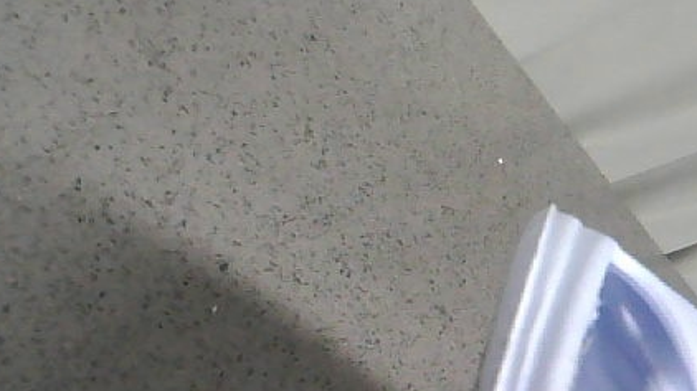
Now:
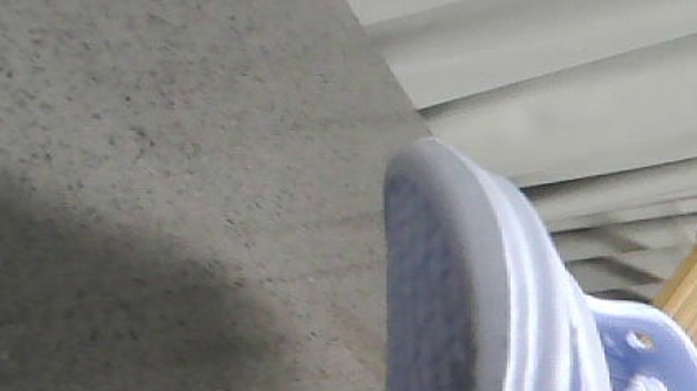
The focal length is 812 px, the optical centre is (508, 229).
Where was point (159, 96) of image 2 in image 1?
[453, 276]
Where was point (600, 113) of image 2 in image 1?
out of view
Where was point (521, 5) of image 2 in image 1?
out of view
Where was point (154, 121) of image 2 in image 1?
[450, 298]
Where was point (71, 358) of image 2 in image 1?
out of view
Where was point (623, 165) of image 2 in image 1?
out of view
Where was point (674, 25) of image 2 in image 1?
out of view
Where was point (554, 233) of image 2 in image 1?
out of view
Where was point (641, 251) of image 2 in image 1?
out of view
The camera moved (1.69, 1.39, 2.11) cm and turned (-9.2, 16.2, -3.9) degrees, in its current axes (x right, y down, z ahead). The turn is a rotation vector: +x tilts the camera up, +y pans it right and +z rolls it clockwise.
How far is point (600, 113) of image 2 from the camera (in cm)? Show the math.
Match in image 1: out of view, so can't triangulate
Depth by eye ≈ 83.2 cm
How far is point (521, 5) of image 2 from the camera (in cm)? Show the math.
Match in image 1: out of view, so can't triangulate
Depth by eye ≈ 71.1 cm
